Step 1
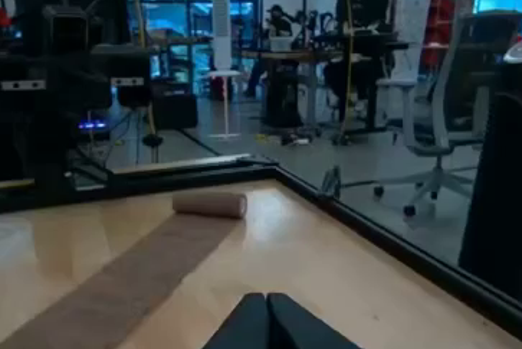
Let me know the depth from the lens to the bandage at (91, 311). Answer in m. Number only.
0.436
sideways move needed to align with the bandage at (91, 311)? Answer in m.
left: 0.135
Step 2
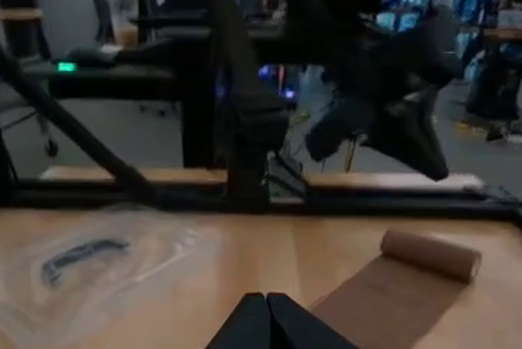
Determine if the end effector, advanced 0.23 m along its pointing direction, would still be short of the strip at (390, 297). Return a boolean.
True
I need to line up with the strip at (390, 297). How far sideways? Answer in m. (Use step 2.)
right: 0.158
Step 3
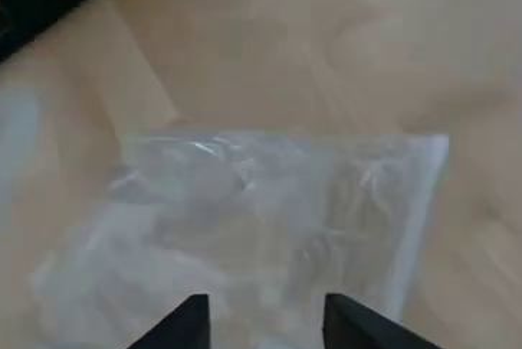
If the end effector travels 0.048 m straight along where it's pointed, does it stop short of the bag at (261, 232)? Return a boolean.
True
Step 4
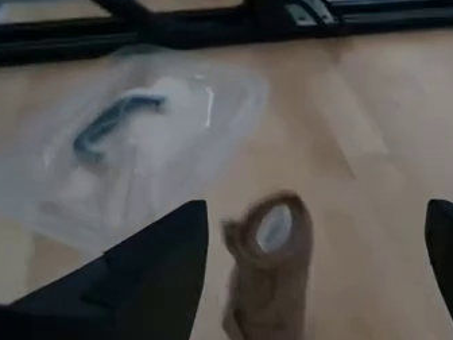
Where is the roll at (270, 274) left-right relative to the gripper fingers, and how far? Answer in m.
left: 0.013
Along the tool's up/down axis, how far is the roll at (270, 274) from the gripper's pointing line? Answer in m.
down: 0.068
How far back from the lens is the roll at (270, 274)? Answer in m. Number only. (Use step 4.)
0.195
